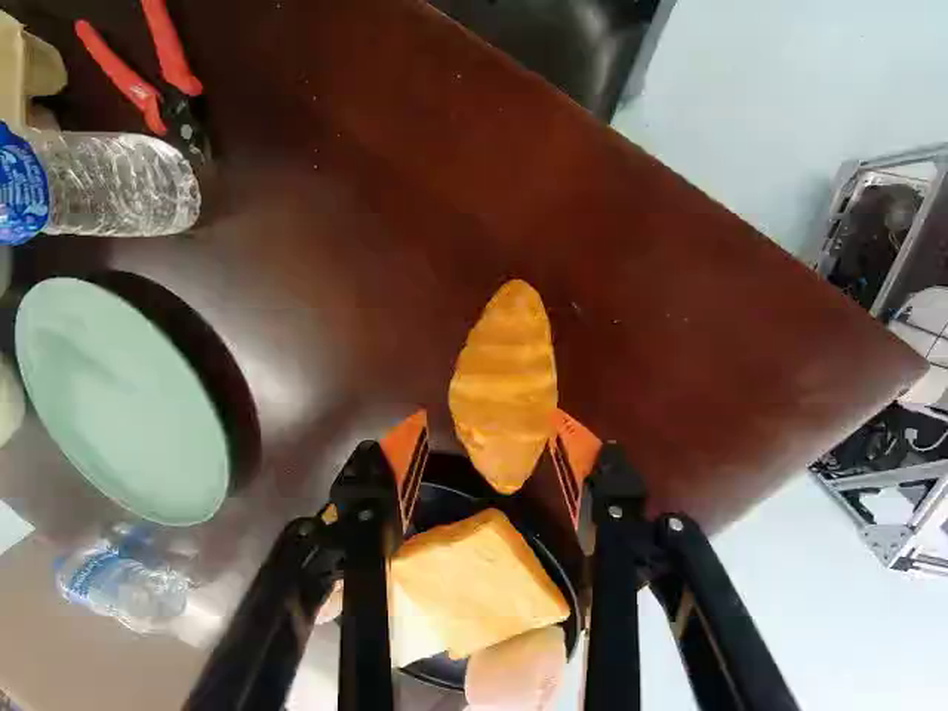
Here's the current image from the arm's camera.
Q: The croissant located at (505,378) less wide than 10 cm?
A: yes
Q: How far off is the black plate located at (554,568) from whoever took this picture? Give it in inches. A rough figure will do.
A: 11 in
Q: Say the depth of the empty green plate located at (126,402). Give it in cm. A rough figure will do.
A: 33 cm
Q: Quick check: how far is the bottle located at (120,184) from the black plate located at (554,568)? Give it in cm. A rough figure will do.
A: 38 cm
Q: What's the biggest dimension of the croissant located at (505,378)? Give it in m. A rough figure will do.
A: 0.13 m
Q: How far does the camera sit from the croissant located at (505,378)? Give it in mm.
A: 197 mm
